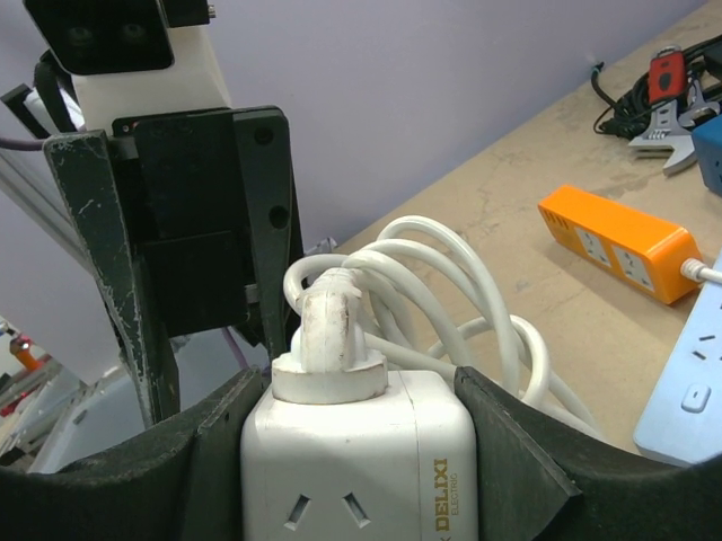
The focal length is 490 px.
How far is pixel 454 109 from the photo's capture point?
0.73 m

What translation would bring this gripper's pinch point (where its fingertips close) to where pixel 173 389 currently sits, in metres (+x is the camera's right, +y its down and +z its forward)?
(-0.071, 0.017, 0.038)

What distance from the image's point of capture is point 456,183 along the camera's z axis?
0.71 meters

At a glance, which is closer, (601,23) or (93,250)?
(93,250)

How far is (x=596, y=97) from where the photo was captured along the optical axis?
2.180ft

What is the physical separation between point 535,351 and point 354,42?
0.60 meters

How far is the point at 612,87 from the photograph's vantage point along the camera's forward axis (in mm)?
663

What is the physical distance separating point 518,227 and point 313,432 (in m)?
0.47

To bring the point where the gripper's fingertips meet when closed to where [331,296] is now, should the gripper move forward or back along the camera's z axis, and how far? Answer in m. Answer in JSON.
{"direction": "back", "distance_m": 0.028}

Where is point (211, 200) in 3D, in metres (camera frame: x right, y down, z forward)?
(-0.063, -0.030, 0.206)

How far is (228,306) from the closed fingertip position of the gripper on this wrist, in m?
0.10

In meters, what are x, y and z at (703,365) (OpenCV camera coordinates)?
(0.192, 0.054, 0.269)

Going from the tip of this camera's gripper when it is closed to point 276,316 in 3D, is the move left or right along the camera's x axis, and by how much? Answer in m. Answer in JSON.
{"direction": "left", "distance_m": 0.032}

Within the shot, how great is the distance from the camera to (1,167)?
67.5cm

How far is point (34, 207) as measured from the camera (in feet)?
2.29

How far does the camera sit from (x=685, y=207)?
0.41m

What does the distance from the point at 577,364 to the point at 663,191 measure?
20.7cm

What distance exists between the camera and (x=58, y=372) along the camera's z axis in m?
1.32

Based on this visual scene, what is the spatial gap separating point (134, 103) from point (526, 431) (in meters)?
0.19

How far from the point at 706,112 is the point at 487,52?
1.073ft

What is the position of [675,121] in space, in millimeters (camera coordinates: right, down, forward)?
(320, -152, 492)

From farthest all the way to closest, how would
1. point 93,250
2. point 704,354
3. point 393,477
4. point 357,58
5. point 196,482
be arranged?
point 357,58 → point 704,354 → point 93,250 → point 393,477 → point 196,482

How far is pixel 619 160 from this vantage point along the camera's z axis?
1.702ft

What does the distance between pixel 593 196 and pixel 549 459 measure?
40.2cm

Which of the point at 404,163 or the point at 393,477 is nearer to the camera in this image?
the point at 393,477

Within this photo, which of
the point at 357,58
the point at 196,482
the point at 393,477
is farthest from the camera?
the point at 357,58
